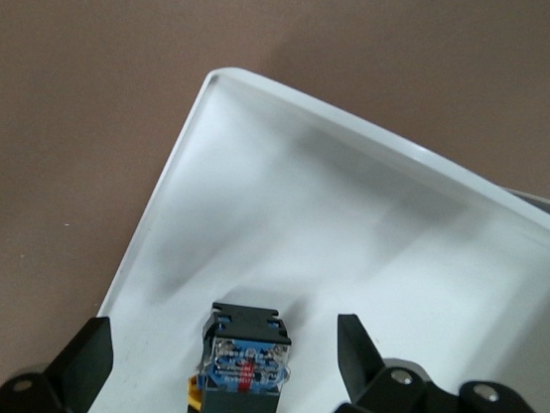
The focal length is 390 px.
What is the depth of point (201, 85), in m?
0.24
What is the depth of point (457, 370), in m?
0.21
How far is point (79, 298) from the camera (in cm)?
25.8
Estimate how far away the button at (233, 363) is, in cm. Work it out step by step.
Real size: about 3.8 cm
Edges: (200, 359), (288, 370)
Apparent size = sqrt((288 - 200)^2 + (370 - 359)^2) = 89 px
Distance = focal length * real size / apparent size = 390 * 3.8 / 89 = 16.7 cm
